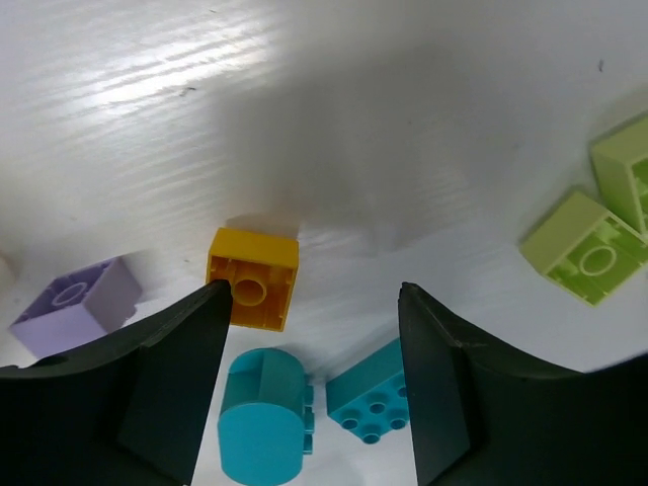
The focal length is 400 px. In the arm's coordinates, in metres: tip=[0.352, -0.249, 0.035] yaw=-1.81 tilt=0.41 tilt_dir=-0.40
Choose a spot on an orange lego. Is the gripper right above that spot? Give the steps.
Orange lego: pixel (253, 278)
Going straight down, the gripper lands at: (306, 264)
Error right in the image ~ -0.019 m
Error up in the image ~ 0.008 m (measured parallel to the ground, though from here the point appears below the landing spot)
Image right, in the arm's axes = (cos(yaw), sin(yaw)) = (cos(-1.81), sin(-1.81)) = (-0.237, -0.972)
Image up, in the arm's axes = (-sin(yaw), cos(yaw)) = (0.972, -0.237)
Move = error right * image right + error up * image up = -0.019 * (-0.237, -0.972) + 0.008 * (0.972, -0.237) = (0.012, 0.017) m
New position = tip + move = (0.352, -0.249) + (0.012, 0.017) = (0.364, -0.232) m
Length of the move = sqrt(0.012**2 + 0.017**2) = 0.021 m
Lined up (within 0.02 m)? 0.021 >= 0.02, so no
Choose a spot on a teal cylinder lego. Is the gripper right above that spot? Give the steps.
Teal cylinder lego: pixel (265, 415)
Going straight down, the gripper lands at: (306, 264)
Error right in the image ~ -0.019 m
Error up in the image ~ -0.057 m
Image right, in the arm's axes = (cos(yaw), sin(yaw)) = (cos(-1.81), sin(-1.81)) = (-0.237, -0.972)
Image up, in the arm's axes = (-sin(yaw), cos(yaw)) = (0.972, -0.237)
Move = error right * image right + error up * image up = -0.019 * (-0.237, -0.972) + (-0.057) * (0.972, -0.237) = (-0.051, 0.032) m
New position = tip + move = (0.352, -0.249) + (-0.051, 0.032) = (0.301, -0.217) m
Length of the move = sqrt((-0.051)**2 + 0.032**2) = 0.060 m
Lined up (within 0.02 m)? 0.060 >= 0.02, so no
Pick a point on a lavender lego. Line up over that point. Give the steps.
Lavender lego: pixel (76, 304)
Going straight down, the gripper lands at: (306, 264)
Error right in the image ~ -0.084 m
Error up in the image ~ -0.001 m
Image right, in the arm's axes = (cos(yaw), sin(yaw)) = (cos(-1.81), sin(-1.81)) = (-0.237, -0.972)
Image up, in the arm's axes = (-sin(yaw), cos(yaw)) = (0.972, -0.237)
Move = error right * image right + error up * image up = -0.084 * (-0.237, -0.972) + (-0.001) * (0.972, -0.237) = (0.019, 0.082) m
New position = tip + move = (0.352, -0.249) + (0.019, 0.082) = (0.371, -0.167) m
Length of the move = sqrt(0.019**2 + 0.082**2) = 0.084 m
Lined up before the move (within 0.02 m)? 0.084 >= 0.02, so no
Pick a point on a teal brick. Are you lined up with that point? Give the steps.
Teal brick: pixel (370, 400)
Going straight down, the gripper lands at: (306, 264)
Error right in the image ~ 0.028 m
Error up in the image ~ -0.062 m
Image right, in the arm's axes = (cos(yaw), sin(yaw)) = (cos(-1.81), sin(-1.81)) = (-0.237, -0.972)
Image up, in the arm's axes = (-sin(yaw), cos(yaw)) = (0.972, -0.237)
Move = error right * image right + error up * image up = 0.028 * (-0.237, -0.972) + (-0.062) * (0.972, -0.237) = (-0.067, -0.013) m
New position = tip + move = (0.352, -0.249) + (-0.067, -0.013) = (0.285, -0.262) m
Length of the move = sqrt((-0.067)**2 + (-0.013)**2) = 0.068 m
Lined up (within 0.02 m)? 0.068 >= 0.02, so no
